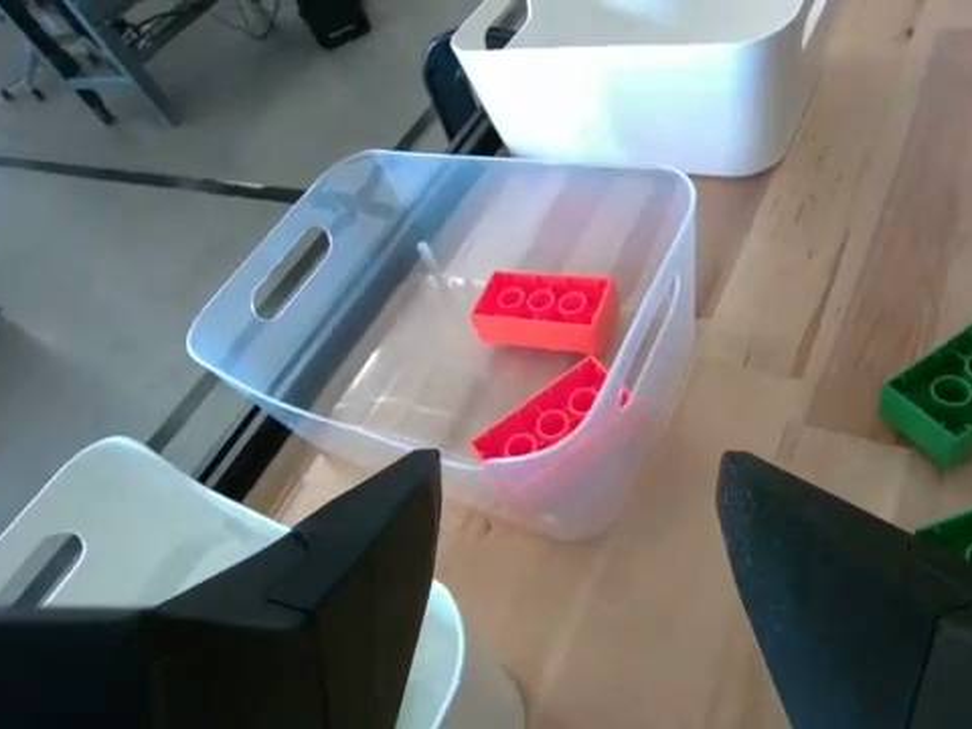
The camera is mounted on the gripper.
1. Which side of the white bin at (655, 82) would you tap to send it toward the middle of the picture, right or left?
right
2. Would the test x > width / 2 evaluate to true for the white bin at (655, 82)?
yes
